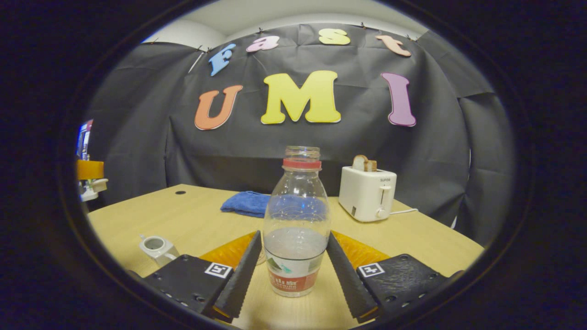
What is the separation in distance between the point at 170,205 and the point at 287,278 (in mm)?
556

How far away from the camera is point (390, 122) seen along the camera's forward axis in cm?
50.5

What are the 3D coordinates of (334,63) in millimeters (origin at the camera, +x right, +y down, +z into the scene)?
(215, -639, 572)

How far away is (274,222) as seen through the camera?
0.373 ft

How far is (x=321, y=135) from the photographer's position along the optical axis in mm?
616

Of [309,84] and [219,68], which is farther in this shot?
[219,68]

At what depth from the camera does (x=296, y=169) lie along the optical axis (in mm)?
116

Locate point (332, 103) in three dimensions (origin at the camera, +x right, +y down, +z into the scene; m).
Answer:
(0.172, -0.328, 0.588)

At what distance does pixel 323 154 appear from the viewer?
62.5 cm

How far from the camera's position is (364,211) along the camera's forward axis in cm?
38.3

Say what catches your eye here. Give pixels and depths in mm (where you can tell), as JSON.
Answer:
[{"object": "white teapot", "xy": [156, 247]}, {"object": "wooden table", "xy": [202, 220], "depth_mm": 346}, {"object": "white lid", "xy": [94, 185]}, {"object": "clear water bottle", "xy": [297, 229]}]

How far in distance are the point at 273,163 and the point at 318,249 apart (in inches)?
23.50

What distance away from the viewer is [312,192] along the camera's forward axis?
4.50 inches

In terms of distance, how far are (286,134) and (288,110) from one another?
13.5 centimetres

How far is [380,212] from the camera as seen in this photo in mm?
360

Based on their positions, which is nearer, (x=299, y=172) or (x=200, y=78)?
(x=299, y=172)

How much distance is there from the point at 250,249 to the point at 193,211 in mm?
430

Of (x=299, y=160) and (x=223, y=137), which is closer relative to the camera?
(x=299, y=160)
